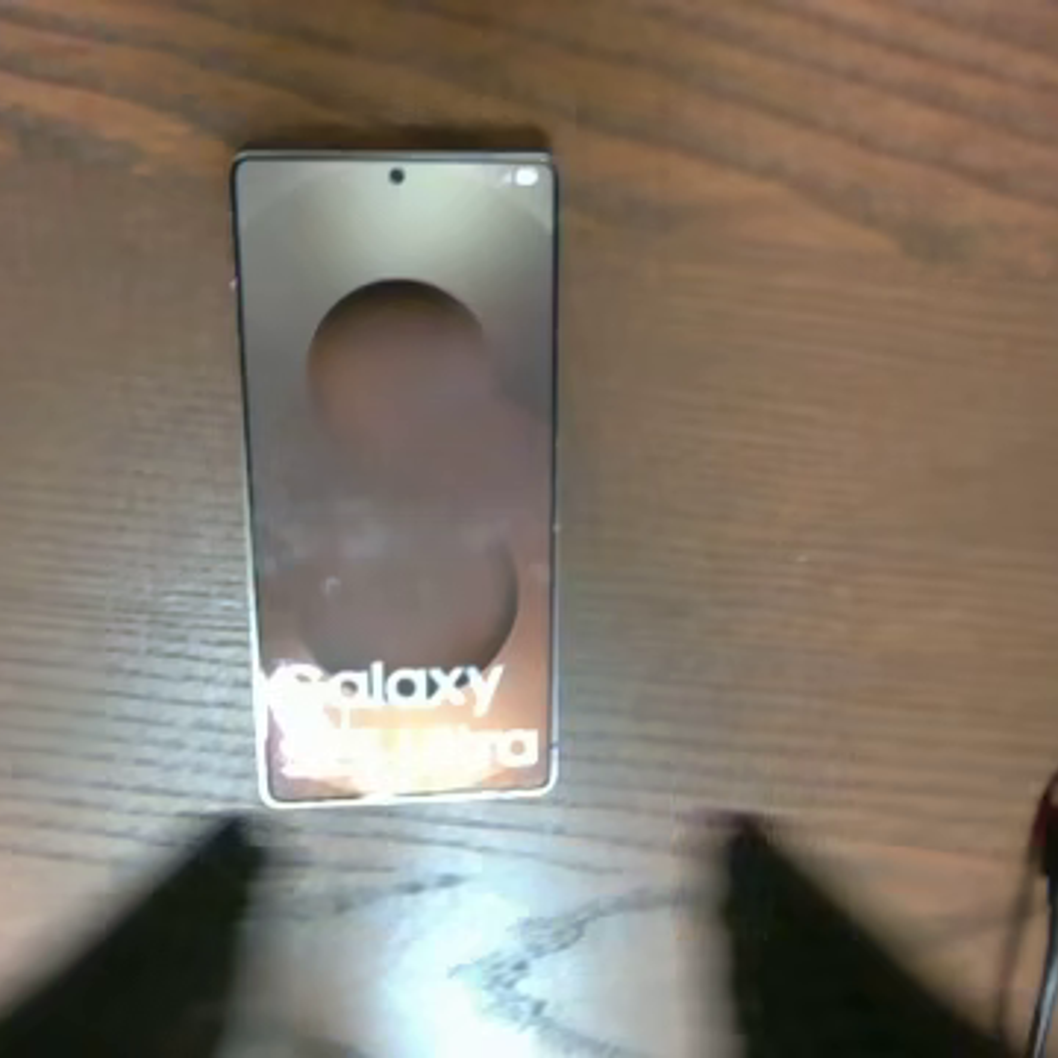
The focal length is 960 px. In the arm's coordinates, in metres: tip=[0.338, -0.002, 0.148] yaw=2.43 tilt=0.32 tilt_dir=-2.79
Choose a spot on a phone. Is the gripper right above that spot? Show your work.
Phone: at (395, 245)
Where the gripper would land: (389, 555)
Offset right in the image ≈ 0.003 m
Offset up in the image ≈ 0.078 m
Image right, in the arm's axes = (cos(yaw), sin(yaw)) = (cos(2.43), sin(2.43)) = (-0.757, 0.653)
Image up, in the arm's axes = (-sin(yaw), cos(yaw)) = (-0.653, -0.757)
Move = offset right · image right + offset up · image up = 0.003 · (-0.757, 0.653) + 0.078 · (-0.653, -0.757) = (-0.053, -0.057) m
Target = tip + move = (0.338, -0.002) + (-0.053, -0.057) = (0.285, -0.059) m
Length of the move = √((-0.053)² + (-0.057)²) = 0.078 m
Lined up (within 0.02 m)? 0.078 ≥ 0.02, so no
